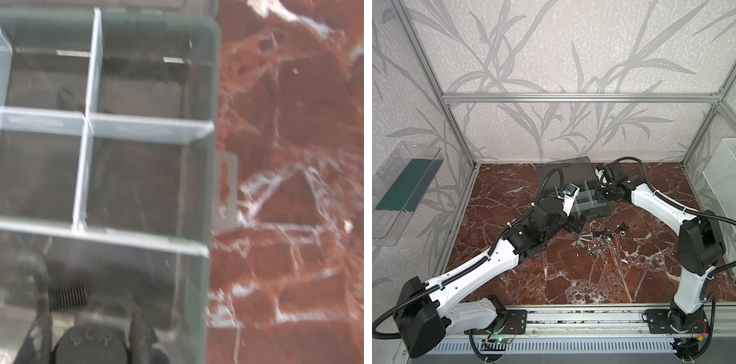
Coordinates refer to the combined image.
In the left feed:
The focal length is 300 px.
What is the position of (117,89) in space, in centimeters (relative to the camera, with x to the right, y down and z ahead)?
(-4.9, -6.6, 22.6)

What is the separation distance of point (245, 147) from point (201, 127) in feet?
0.231

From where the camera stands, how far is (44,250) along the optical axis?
20.7 centimetres

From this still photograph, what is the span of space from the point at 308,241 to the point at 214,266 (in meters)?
0.066

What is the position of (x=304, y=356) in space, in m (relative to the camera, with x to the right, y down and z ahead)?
(0.074, 0.105, 0.245)

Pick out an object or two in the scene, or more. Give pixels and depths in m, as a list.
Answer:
- black bolt (89, 355): 0.087 m

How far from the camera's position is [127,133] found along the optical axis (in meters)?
0.207

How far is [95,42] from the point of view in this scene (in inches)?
6.67

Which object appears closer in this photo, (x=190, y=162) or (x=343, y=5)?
(x=190, y=162)

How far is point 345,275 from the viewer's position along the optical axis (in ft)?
0.835

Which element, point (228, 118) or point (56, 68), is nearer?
point (56, 68)

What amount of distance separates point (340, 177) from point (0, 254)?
247 millimetres

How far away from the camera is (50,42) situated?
20.5 cm

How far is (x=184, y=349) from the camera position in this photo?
0.662 feet

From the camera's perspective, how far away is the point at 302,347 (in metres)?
0.245

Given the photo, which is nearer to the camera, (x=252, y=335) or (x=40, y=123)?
(x=40, y=123)

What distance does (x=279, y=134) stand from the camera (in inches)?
9.95

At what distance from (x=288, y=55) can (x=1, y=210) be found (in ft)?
0.792
